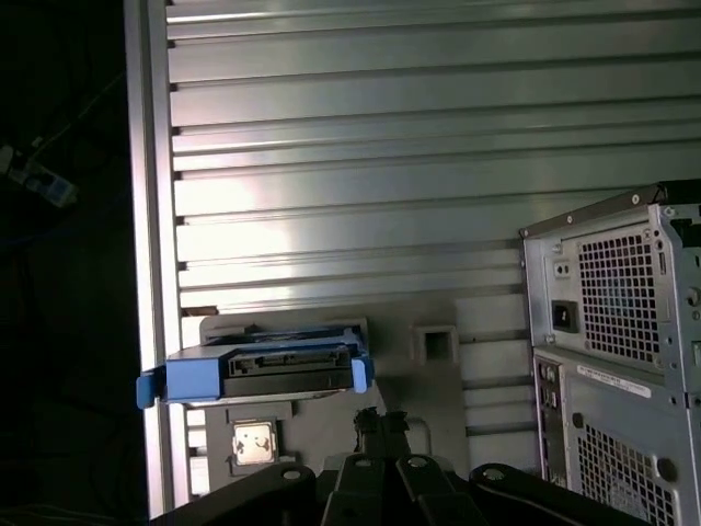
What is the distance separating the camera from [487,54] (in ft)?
1.270

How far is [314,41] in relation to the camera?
386 mm

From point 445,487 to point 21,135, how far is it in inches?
59.42

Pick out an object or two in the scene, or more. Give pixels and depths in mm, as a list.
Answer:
- disk (287, 372): 218 mm
- grey fixture plate (438, 392): 368 mm

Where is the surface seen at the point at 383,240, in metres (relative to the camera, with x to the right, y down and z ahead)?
(0.029, -0.024, 0.378)

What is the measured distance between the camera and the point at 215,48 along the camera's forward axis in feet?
1.260

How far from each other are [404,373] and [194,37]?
349 millimetres

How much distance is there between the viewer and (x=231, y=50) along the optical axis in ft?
1.261

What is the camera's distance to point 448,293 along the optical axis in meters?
0.377

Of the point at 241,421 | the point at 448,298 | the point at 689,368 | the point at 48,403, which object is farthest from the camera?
the point at 48,403

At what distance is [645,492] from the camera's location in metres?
0.236

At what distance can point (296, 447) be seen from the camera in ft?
1.185

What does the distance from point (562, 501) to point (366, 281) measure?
0.283 m

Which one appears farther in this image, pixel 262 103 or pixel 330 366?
pixel 262 103

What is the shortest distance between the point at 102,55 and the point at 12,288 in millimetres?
701

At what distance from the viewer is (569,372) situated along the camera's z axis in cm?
30.7

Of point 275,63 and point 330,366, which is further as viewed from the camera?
point 275,63

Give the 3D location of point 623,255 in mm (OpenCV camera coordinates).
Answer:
(166, -8, 261)
